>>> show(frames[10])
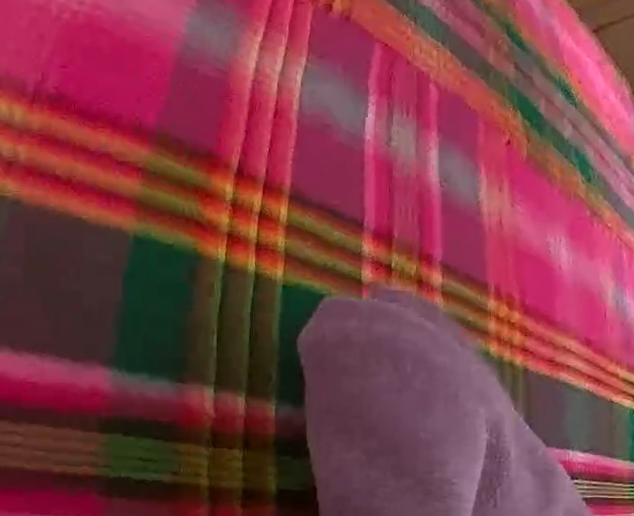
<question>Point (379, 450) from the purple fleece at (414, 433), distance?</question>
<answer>0.008 m</answer>
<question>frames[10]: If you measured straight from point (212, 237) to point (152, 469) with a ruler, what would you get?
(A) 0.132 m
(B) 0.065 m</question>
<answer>B</answer>
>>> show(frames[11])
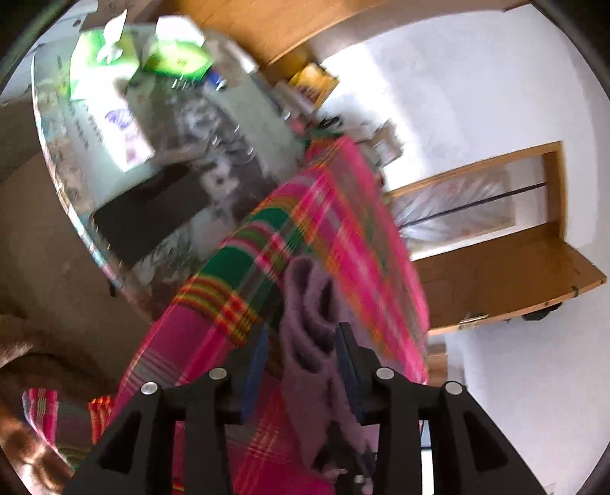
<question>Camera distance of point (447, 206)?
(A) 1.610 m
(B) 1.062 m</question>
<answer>A</answer>
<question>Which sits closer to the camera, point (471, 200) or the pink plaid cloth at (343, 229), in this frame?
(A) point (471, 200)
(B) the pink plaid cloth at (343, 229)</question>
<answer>B</answer>
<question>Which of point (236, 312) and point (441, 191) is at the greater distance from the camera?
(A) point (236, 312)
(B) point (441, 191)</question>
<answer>B</answer>
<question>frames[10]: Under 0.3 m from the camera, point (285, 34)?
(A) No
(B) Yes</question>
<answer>B</answer>
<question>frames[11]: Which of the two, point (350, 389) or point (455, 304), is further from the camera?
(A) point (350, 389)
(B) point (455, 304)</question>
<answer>B</answer>
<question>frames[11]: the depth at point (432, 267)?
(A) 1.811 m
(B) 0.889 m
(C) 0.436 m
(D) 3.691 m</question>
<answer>A</answer>
